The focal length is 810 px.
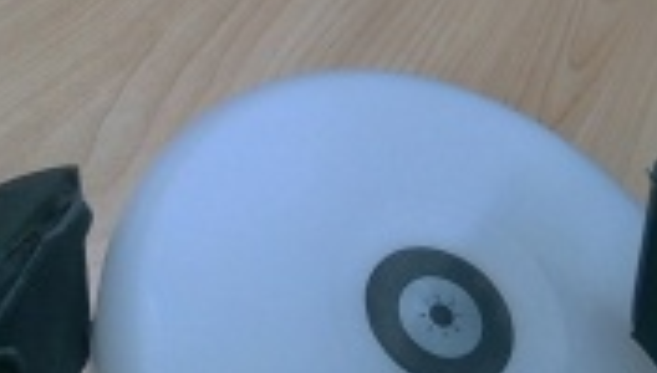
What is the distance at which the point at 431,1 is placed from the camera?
334mm

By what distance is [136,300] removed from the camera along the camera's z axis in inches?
3.58

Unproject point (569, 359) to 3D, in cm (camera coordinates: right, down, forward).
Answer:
(3.0, 2.2, 10.3)

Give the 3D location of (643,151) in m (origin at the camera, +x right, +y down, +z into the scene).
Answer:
(0.121, -0.014, 0.318)

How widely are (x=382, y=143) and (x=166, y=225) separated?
1.34 inches

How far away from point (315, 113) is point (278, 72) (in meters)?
0.17

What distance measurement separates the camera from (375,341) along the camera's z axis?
3.80 inches

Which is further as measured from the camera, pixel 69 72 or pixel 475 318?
pixel 69 72

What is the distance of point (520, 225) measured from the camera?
113 millimetres

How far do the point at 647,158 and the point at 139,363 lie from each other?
272mm

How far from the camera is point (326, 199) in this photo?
0.349 feet

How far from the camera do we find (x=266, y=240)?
100 millimetres

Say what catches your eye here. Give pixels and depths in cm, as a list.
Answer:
- white cup [382, 356]: 9.6 cm

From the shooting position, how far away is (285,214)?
0.10 meters

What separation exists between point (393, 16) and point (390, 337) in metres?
0.24

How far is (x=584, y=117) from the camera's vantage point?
0.32 metres

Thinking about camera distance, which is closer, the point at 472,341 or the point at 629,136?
the point at 472,341

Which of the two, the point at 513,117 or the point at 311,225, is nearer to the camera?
the point at 311,225
